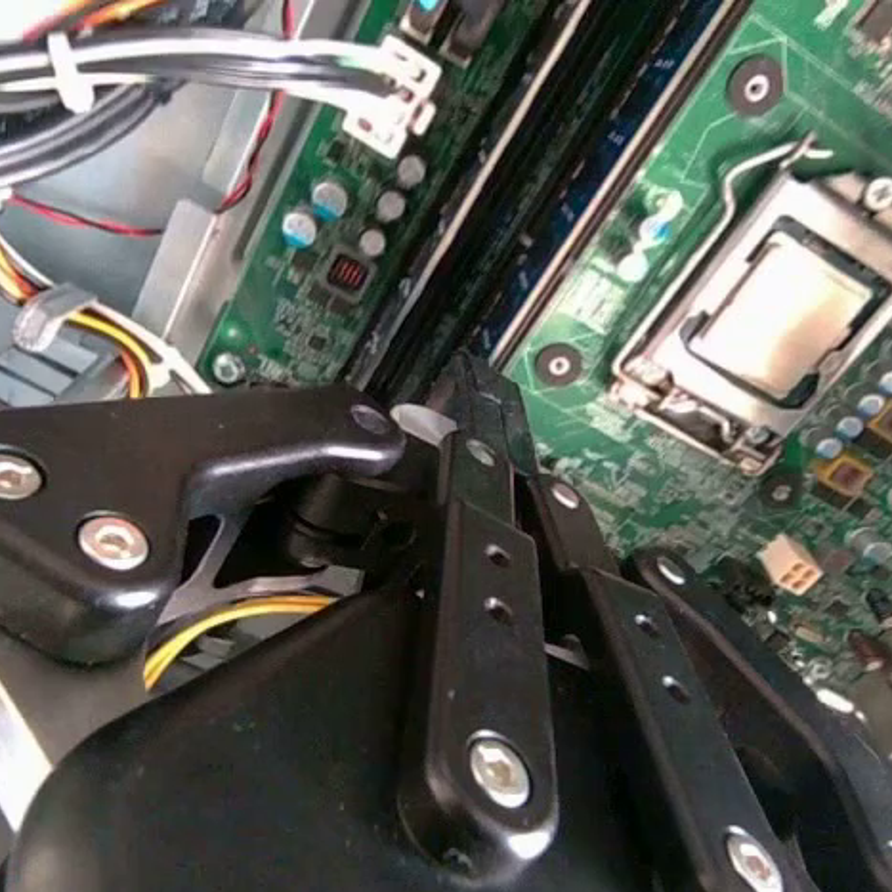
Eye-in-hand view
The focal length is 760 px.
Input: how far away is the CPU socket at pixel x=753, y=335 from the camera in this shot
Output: It's 7.3 inches away.
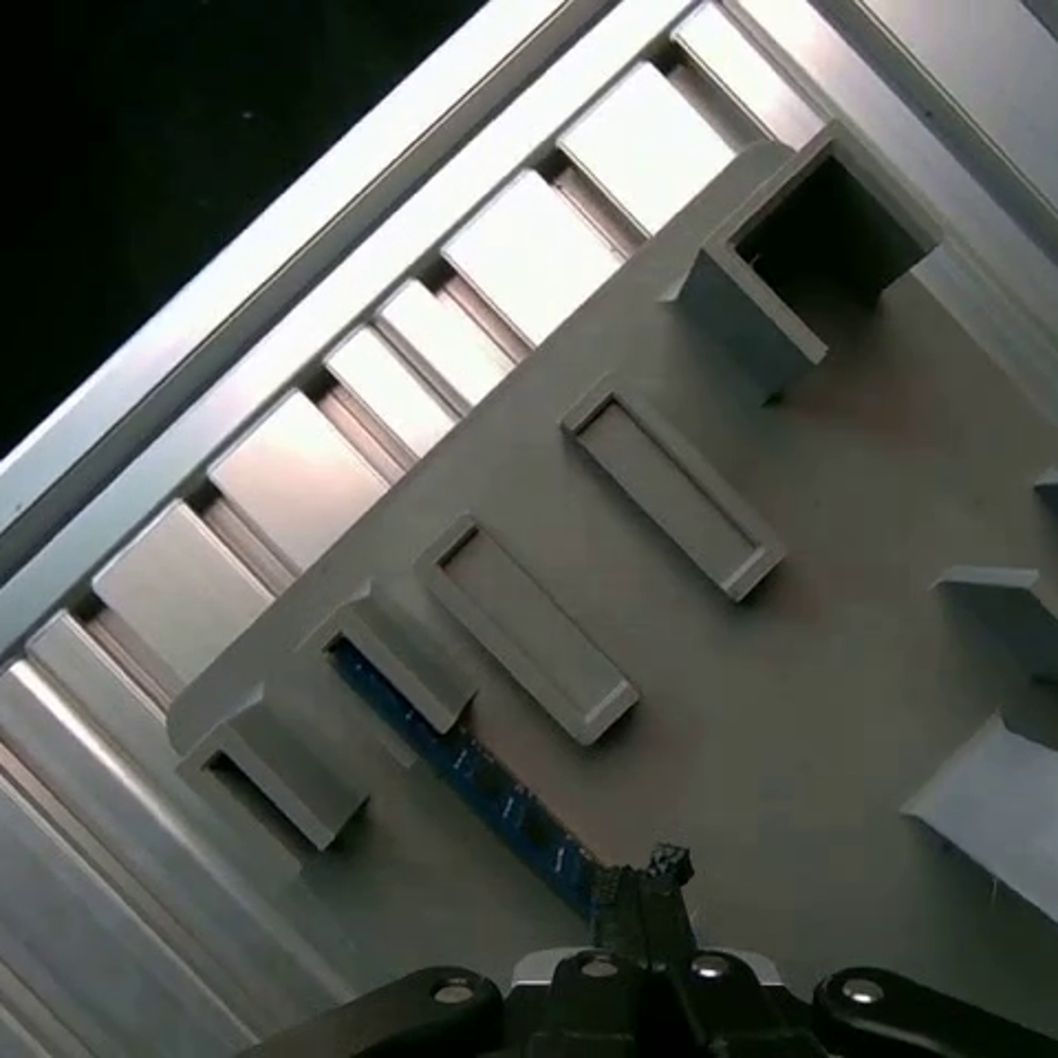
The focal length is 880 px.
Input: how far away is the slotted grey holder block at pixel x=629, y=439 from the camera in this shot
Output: It's 7.9 inches away.
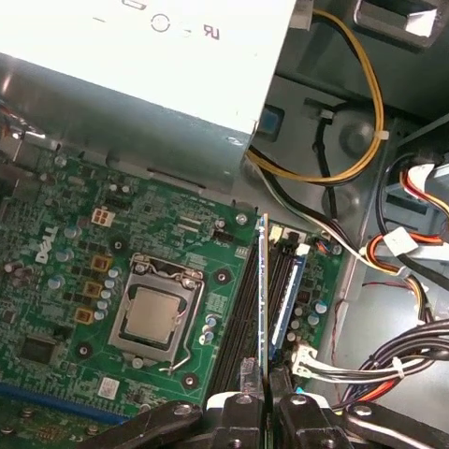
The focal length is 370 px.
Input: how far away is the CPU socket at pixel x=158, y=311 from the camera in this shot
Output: It's 9.9 inches away.
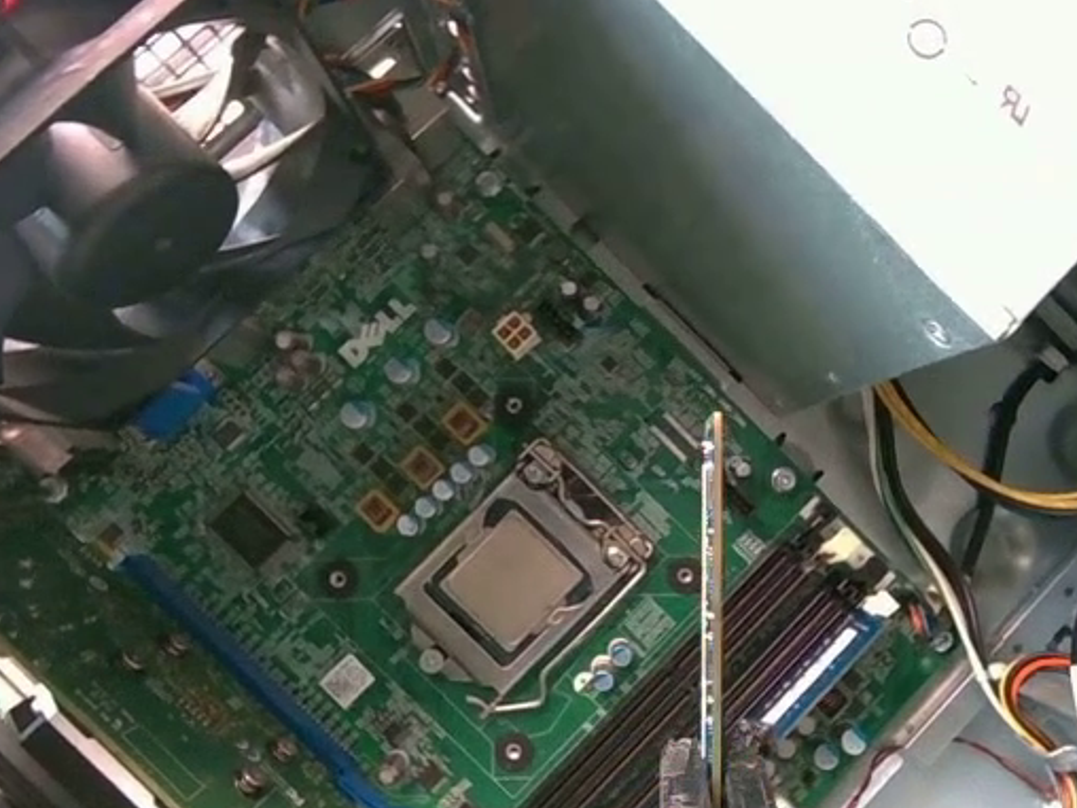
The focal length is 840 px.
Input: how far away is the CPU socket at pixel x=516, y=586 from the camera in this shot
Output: It's 10.1 inches away.
